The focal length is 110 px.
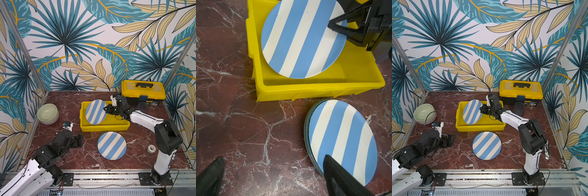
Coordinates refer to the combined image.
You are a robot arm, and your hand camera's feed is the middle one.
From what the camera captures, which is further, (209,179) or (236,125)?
(236,125)

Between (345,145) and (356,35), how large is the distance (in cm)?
25.3

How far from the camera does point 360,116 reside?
37.8 cm

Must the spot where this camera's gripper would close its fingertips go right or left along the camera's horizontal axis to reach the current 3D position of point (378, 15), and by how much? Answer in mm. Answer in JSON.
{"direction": "right", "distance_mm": 155}

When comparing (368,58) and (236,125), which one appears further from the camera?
(368,58)

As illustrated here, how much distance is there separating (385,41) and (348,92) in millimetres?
163

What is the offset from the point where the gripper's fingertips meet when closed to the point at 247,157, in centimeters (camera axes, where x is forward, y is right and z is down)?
(13.5, -8.4, 7.2)

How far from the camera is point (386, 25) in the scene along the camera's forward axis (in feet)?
0.674

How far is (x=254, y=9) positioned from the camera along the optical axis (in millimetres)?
274

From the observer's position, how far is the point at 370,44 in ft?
0.866

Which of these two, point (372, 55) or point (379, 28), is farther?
point (372, 55)

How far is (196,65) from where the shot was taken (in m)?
0.234

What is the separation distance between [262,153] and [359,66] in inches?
15.47

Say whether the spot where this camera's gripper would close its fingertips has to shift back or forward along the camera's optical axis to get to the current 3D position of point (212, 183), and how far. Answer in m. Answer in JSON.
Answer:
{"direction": "back", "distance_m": 0.024}

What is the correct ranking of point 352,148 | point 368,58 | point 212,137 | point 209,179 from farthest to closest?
1. point 368,58
2. point 352,148
3. point 212,137
4. point 209,179

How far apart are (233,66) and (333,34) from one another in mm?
259

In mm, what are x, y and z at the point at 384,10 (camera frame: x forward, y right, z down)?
(207, 141, -132)

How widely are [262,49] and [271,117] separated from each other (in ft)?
0.533

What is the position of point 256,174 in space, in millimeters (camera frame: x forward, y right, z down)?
(226, -83, 155)

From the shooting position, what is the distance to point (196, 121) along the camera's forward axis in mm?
202

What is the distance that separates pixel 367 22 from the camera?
22.5cm

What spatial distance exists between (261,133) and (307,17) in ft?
0.928

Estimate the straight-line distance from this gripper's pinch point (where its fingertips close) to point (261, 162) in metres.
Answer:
0.177

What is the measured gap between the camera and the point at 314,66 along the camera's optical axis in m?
0.268

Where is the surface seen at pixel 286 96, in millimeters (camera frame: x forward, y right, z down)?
(271, -21, -4)

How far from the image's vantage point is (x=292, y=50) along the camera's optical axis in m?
0.268

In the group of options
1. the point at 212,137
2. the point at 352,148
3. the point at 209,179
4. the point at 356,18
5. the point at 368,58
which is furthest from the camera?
the point at 368,58
